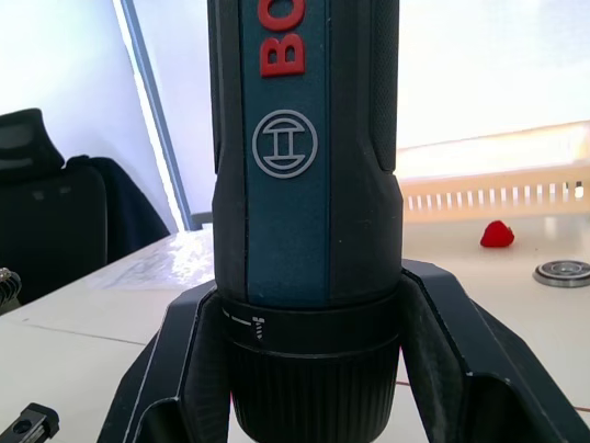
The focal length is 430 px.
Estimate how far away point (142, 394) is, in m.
0.063
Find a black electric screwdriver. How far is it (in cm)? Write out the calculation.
Position in the image: (307, 207)
Edge pixels: (215, 234), (400, 231)
Apparent span = sqrt((400 - 215)^2 + (234 - 231)^2) = 185 px
Real span ≈ 3.5 cm
Depth = focal length * real span / apparent span = 430 * 3.5 / 185 = 8.1 cm
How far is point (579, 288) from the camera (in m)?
0.345
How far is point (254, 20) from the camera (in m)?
0.071
